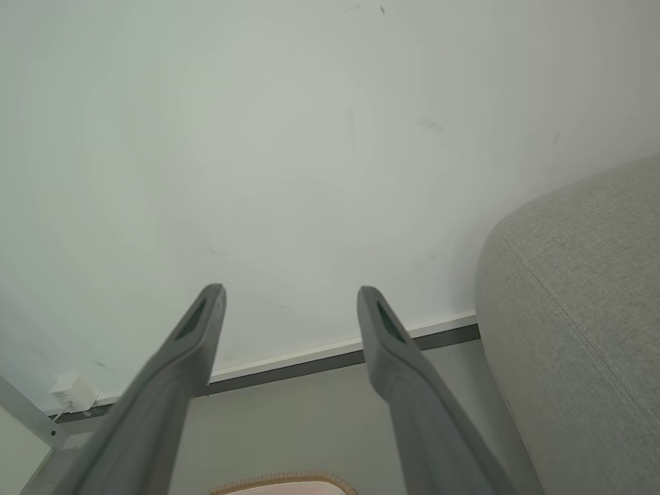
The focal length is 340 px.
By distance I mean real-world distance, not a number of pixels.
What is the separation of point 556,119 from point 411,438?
1.897 feet

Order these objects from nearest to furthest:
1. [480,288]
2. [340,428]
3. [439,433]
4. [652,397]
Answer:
1. [439,433]
2. [652,397]
3. [480,288]
4. [340,428]

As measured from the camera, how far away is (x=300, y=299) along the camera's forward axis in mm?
674

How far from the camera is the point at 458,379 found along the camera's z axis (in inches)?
24.90

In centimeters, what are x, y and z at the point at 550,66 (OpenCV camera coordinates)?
(29.1, -24.0, 47.7)

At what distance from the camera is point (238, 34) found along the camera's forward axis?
465 millimetres

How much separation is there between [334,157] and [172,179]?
281 millimetres

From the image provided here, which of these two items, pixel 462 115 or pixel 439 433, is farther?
pixel 462 115

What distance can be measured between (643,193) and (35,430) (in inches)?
46.19

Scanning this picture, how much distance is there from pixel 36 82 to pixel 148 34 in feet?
0.704

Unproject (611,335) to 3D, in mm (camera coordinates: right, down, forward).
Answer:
(200, 62, 245)

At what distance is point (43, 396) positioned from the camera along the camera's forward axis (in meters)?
0.881

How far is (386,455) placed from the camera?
552 mm

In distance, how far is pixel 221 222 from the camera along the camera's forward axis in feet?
1.964

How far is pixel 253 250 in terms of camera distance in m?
0.625

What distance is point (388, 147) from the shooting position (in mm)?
533

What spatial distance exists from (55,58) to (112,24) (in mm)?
115

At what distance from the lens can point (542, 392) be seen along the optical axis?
28.8 centimetres

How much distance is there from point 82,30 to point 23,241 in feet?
1.489

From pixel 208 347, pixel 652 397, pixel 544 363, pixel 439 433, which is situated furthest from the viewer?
pixel 544 363

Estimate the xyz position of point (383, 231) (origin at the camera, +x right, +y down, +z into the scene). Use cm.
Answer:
(8.9, -2.8, 59.9)

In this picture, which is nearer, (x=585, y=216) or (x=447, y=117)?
(x=585, y=216)

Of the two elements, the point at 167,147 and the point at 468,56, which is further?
the point at 167,147
